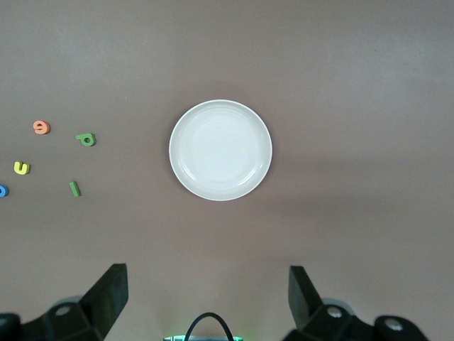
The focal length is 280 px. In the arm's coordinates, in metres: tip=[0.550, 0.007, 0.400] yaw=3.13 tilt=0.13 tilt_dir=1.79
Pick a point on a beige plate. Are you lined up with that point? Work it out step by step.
Beige plate: at (220, 150)
Going straight down, the gripper lands at: (215, 154)
Offset right in the image ≈ 0.011 m
Offset up in the image ≈ 0.008 m
Image right, in the arm's axes = (cos(yaw), sin(yaw)) = (cos(3.13), sin(3.13)) = (-1.000, 0.012)
Image up, in the arm's axes = (-sin(yaw), cos(yaw)) = (-0.012, -1.000)
Move = offset right * image right + offset up * image up = 0.011 * (-1.000, 0.012) + 0.008 * (-0.012, -1.000) = (-0.011, -0.008) m
New position = tip + move = (0.550, 0.007) + (-0.011, -0.008) = (0.539, -0.001) m
Distance to move = sqrt((-0.011)^2 + (-0.008)^2) = 0.014 m
Lined up (within 0.02 m)? 0.014 < 0.02, so yes
